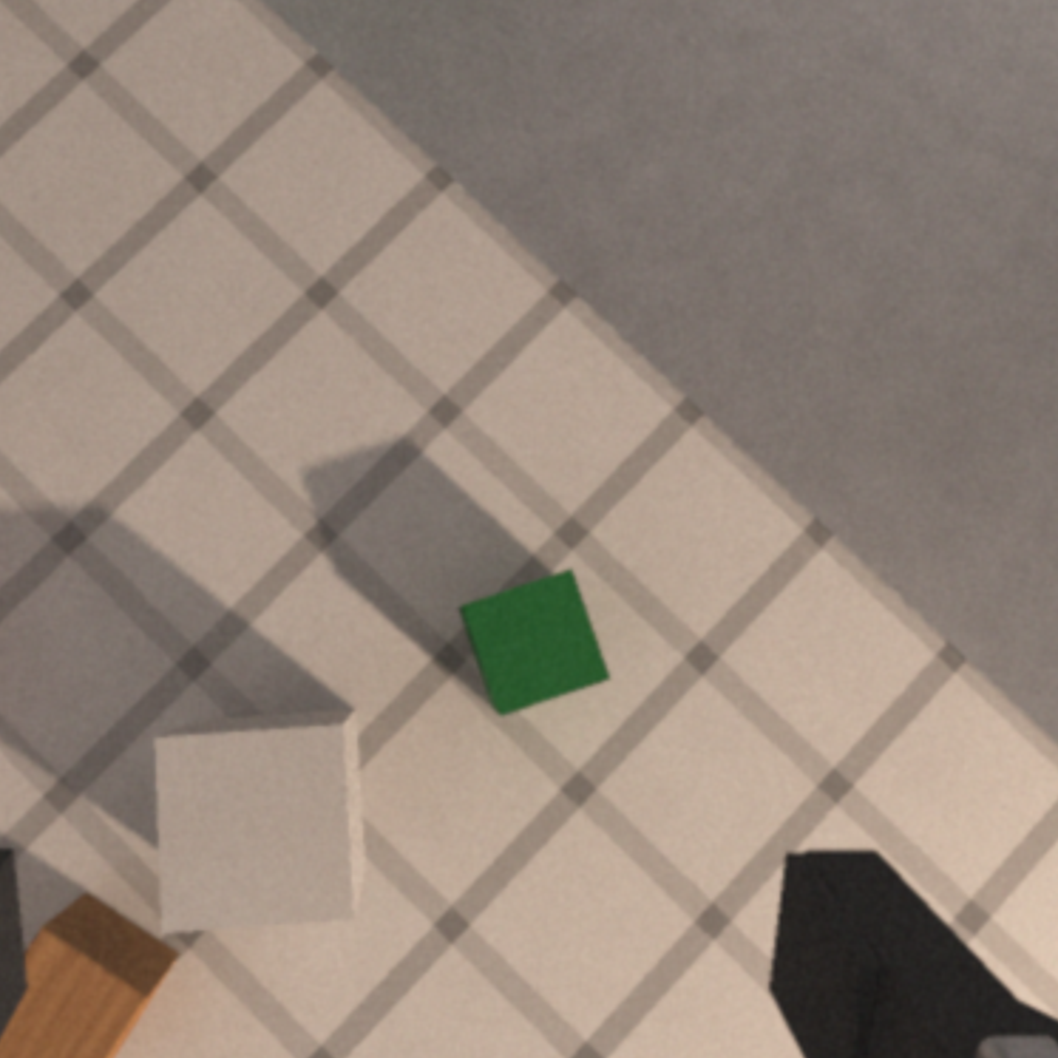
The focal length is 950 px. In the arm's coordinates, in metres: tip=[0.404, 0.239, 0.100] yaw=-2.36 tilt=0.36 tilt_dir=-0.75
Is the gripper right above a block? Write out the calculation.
Block: pixel (259, 821)
Going straight down, the gripper lands at: (412, 755)
Gap right in the image ≈ -0.036 m
Gap up in the image ≈ -0.009 m
Image right, in the arm's axes = (cos(yaw), sin(yaw)) = (cos(-2.36), sin(-2.36)) = (-0.710, -0.704)
Image up, in the arm's axes = (-sin(yaw), cos(yaw)) = (0.704, -0.710)
Move = gap right × image right + gap up × image up = -0.036 × (-0.710, -0.704) + (-0.009) × (0.704, -0.710) = (0.019, 0.032) m
New position = tip + move = (0.404, 0.239) + (0.019, 0.032) = (0.423, 0.271) m
Length of the move = √(0.019² + 0.032²) = 0.037 m
Lined up (within 0.02 m)? 0.037 ≥ 0.02, so no
